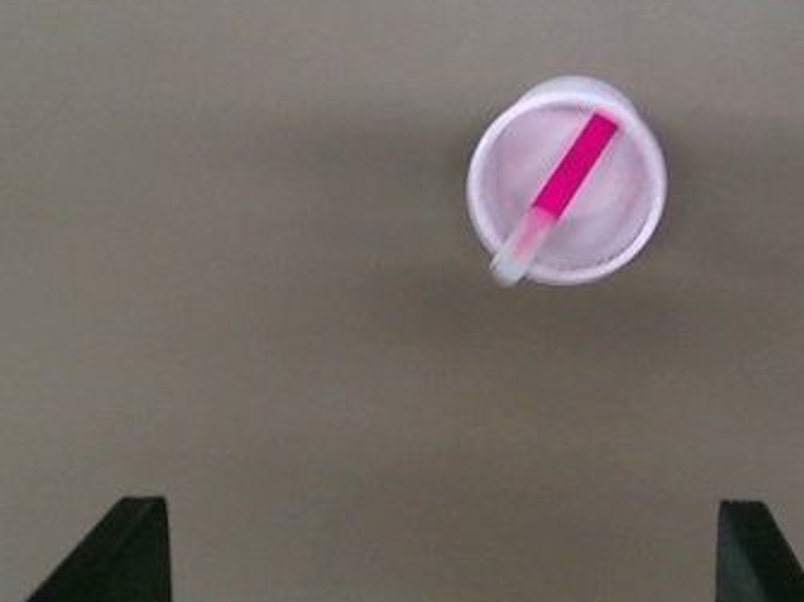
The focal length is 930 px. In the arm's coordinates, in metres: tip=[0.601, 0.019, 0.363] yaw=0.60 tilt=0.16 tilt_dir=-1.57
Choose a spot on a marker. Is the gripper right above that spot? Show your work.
Marker: pixel (570, 166)
Going straight down, the gripper lands at: (544, 146)
Gap right in the image: about 0.014 m
Gap up in the image: about -0.005 m
Image right, in the arm's axes = (cos(yaw), sin(yaw)) = (cos(0.60), sin(0.60)) = (0.825, 0.565)
Image up, in the arm's axes = (-sin(yaw), cos(yaw)) = (-0.565, 0.825)
Move = gap right * image right + gap up * image up = 0.014 * (0.825, 0.565) + (-0.005) * (-0.565, 0.825) = (0.014, 0.004) m
New position = tip + move = (0.601, 0.019) + (0.014, 0.004) = (0.615, 0.023) m
Length of the move = sqrt(0.014^2 + 0.004^2) = 0.015 m
Lined up (within 0.02 m)? 0.015 < 0.02, so yes
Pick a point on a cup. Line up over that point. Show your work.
Cup: pixel (627, 229)
Going straight down, the gripper lands at: (544, 146)
Gap right in the image: about 0.042 m
Gap up in the image: about -0.034 m
Image right, in the arm's axes = (cos(yaw), sin(yaw)) = (cos(0.60), sin(0.60)) = (0.825, 0.565)
Image up, in the arm's axes = (-sin(yaw), cos(yaw)) = (-0.565, 0.825)
Move = gap right * image right + gap up * image up = 0.042 * (0.825, 0.565) + (-0.034) * (-0.565, 0.825) = (0.054, -0.004) m
New position = tip + move = (0.601, 0.019) + (0.054, -0.004) = (0.655, 0.015) m
Length of the move = sqrt(0.054^2 + (-0.004)^2) = 0.054 m
Lined up before moving (within 0.02 m)? 0.054 >= 0.02, so no
